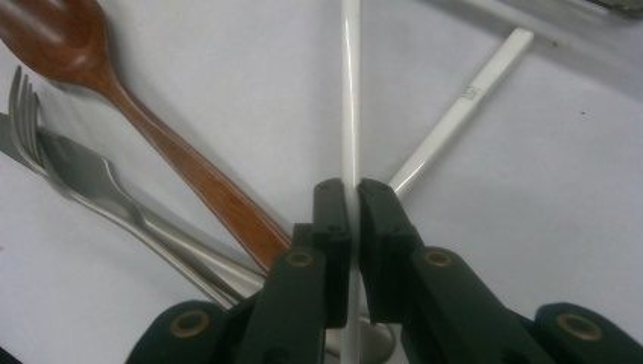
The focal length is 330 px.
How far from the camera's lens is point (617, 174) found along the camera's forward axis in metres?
0.118

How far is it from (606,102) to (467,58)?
5.1 centimetres

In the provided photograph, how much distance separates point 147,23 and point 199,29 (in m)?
0.025

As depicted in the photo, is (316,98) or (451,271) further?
(316,98)

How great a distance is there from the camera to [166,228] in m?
0.136

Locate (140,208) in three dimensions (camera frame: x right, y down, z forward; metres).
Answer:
(-0.076, 0.011, 0.139)

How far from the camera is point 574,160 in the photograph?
0.394ft

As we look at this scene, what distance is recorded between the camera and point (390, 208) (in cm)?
8.4

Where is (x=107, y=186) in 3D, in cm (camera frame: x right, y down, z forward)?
(-9.1, 0.2, 13.9)

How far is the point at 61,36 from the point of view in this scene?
13.2 cm

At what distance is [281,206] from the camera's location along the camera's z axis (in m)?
0.134

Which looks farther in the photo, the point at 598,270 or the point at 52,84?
the point at 52,84

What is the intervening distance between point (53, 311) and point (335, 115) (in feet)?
0.492

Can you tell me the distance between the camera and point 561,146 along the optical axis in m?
0.121

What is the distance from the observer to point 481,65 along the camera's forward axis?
0.126m

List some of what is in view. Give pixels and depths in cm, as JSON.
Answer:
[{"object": "white chopstick", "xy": [349, 92], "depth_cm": 11.1}]

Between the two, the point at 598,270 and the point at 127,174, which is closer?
the point at 598,270

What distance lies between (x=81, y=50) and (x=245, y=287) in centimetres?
11.7
